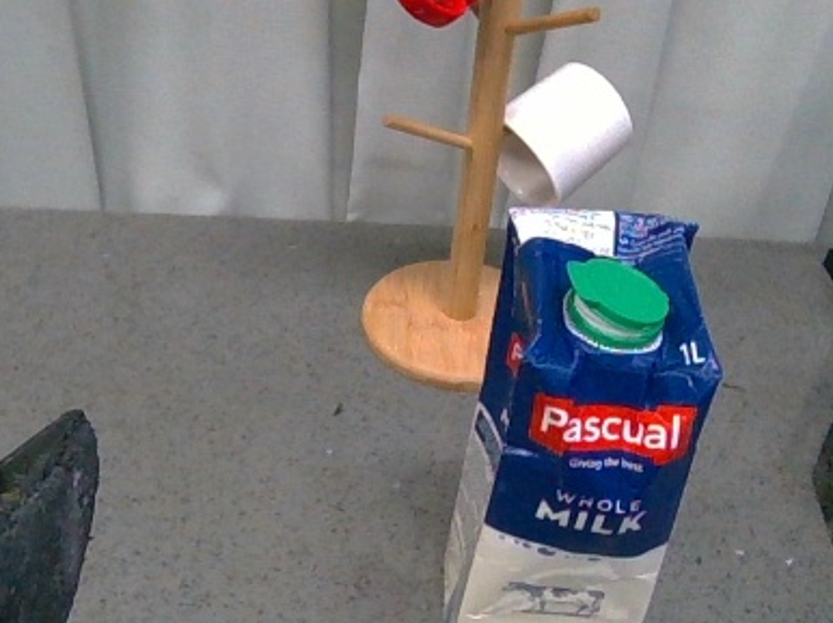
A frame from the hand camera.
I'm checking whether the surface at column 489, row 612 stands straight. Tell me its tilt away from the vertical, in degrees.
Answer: 6°.
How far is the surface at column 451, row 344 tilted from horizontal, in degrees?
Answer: 1°.
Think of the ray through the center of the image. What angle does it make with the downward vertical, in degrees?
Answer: 55°.
